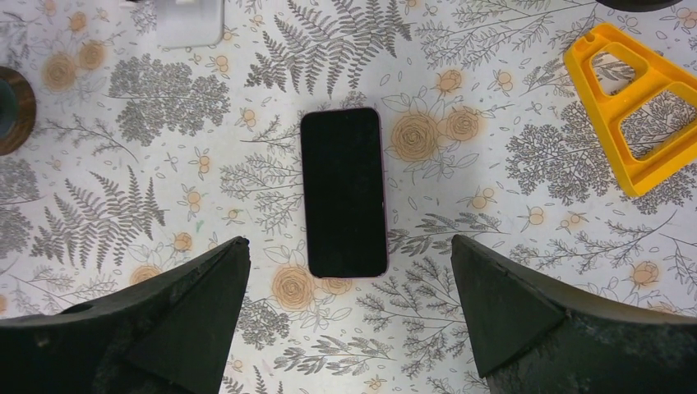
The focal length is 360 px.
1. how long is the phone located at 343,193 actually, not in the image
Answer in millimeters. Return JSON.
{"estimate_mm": 145}
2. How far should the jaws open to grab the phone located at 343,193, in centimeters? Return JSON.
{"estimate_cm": 7.0}
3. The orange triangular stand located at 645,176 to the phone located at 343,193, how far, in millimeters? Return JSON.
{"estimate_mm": 235}
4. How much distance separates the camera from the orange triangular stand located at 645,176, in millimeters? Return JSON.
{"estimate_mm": 268}
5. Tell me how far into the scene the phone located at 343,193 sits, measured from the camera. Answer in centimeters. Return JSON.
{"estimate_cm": 30.7}
